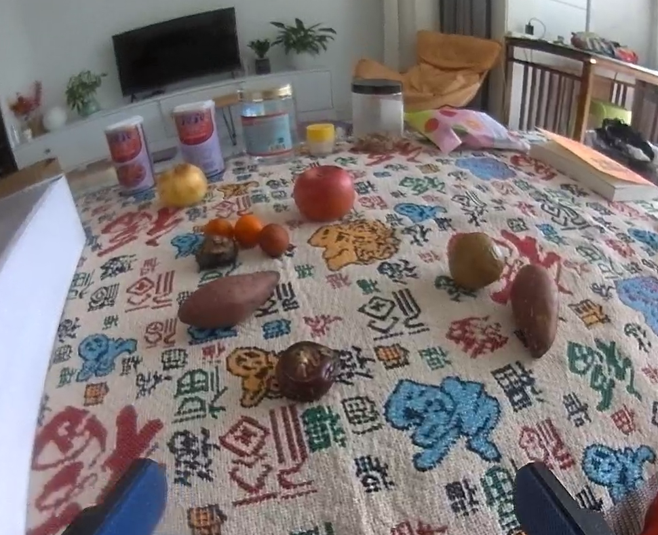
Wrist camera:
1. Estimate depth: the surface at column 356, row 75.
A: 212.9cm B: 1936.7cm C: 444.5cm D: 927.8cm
A: 212.9cm
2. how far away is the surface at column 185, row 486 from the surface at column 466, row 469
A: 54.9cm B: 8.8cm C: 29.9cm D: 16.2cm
D: 16.2cm
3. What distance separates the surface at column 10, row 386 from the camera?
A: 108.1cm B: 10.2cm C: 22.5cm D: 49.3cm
C: 22.5cm
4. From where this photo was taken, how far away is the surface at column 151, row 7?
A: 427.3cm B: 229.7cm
B: 229.7cm
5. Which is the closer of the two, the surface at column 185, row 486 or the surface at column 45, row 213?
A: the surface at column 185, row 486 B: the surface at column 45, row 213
A: the surface at column 185, row 486
